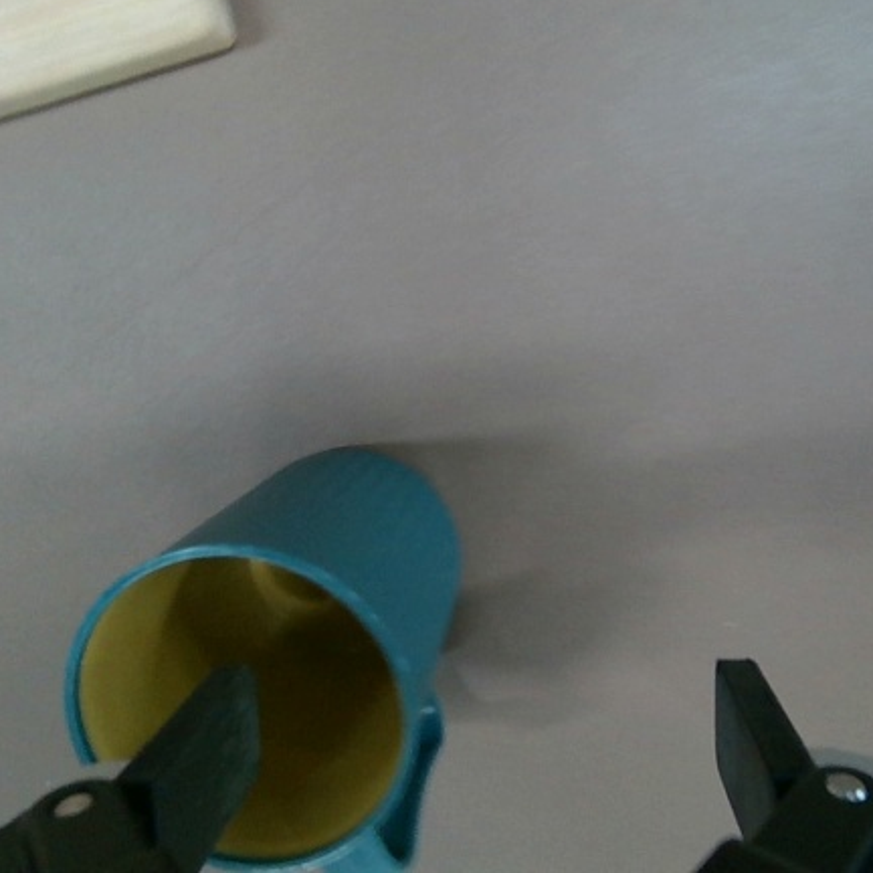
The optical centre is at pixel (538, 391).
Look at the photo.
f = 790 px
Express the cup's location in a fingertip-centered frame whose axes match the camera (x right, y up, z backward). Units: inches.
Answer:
(-2.3, -0.8, -3.7)
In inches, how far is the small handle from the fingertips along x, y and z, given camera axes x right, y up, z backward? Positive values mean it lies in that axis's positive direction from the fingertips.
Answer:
(-1.0, -2.2, -1.4)
